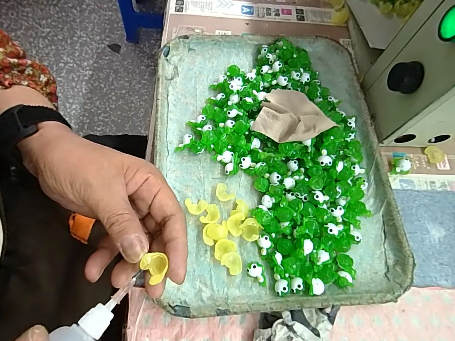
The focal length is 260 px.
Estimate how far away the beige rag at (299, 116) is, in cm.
30.6
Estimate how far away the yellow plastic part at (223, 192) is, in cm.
29.3
